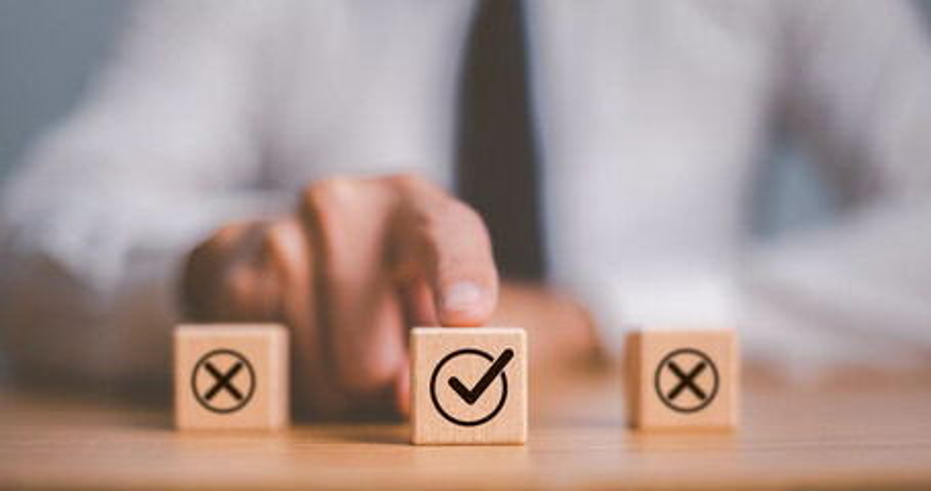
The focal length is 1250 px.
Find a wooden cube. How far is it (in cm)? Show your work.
Position in the image: (469, 385)
Endpoints: (420, 328), (516, 442)
Apparent size = sqrt((516 - 420)^2 + (442 - 328)^2) = 149 px
Real size: about 3.9 cm
Depth = focal length * real size / apparent size = 1250 * 3.9 / 149 = 32.7 cm
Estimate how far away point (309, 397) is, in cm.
38.6
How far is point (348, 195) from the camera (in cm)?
39.4
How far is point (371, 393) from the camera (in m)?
0.379
